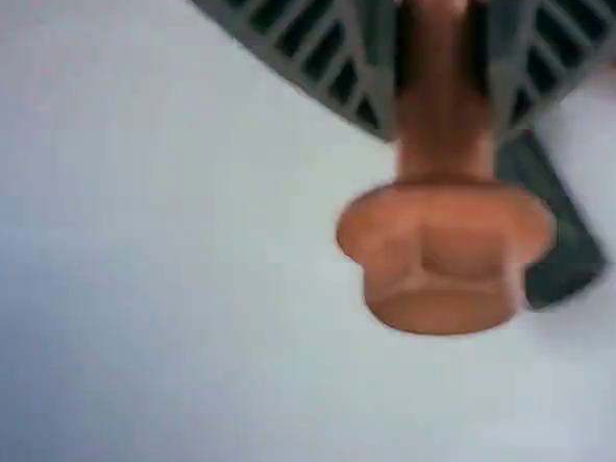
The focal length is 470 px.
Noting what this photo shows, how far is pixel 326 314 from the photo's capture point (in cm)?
21.6

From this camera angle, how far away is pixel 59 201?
19.1 cm

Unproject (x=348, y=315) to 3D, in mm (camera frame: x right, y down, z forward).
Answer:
(19, 39, 217)

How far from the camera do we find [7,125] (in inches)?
7.10

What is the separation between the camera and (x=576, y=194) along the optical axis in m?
0.210

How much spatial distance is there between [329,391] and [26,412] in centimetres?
14.0

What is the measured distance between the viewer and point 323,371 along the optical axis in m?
0.225

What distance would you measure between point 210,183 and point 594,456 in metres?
0.250

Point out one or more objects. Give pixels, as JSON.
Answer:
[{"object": "hex-headed copper bolt", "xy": [442, 254]}]

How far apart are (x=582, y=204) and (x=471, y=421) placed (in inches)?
4.67

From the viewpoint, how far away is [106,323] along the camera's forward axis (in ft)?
0.687

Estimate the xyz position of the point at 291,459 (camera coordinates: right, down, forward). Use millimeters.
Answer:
(-8, 114, 241)

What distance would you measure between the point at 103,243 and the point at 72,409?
0.274 feet

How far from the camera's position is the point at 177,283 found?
20.7 cm

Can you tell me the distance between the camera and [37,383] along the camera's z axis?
0.704 feet
